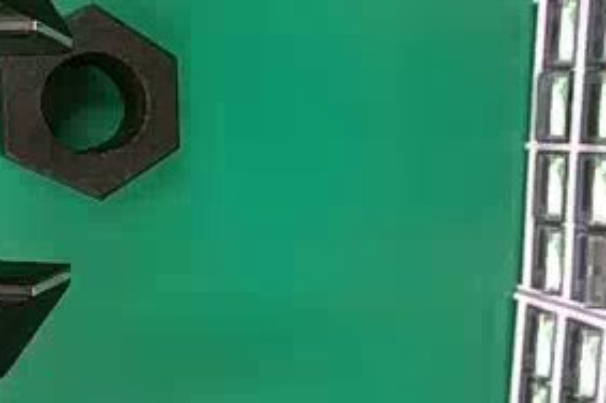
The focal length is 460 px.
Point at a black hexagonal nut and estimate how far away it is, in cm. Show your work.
Location: (114, 48)
Edges: (3, 154), (174, 56)
Apparent span = sqrt((174 - 3)^2 + (154 - 56)^2) = 197 px
Actual span ≈ 9.3 cm
Depth = focal length * actual span / apparent span = 460 * 9.3 / 197 = 21.7 cm
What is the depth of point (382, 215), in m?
0.406
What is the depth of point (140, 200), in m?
0.294
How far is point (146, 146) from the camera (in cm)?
23.9
